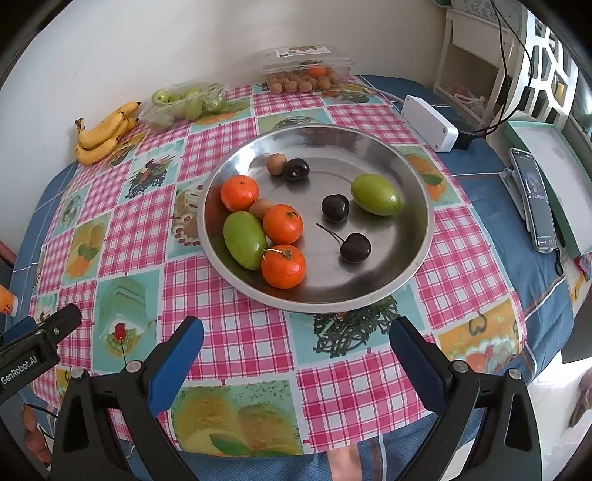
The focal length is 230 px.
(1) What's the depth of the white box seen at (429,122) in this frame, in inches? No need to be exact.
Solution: 10 in
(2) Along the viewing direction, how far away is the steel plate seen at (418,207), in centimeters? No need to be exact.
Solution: 20 cm
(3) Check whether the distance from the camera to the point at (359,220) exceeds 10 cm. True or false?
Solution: true
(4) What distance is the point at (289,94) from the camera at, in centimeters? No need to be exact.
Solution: 38 cm
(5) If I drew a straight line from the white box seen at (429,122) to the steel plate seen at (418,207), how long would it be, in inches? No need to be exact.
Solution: 7 in
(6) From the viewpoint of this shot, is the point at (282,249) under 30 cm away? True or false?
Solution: true
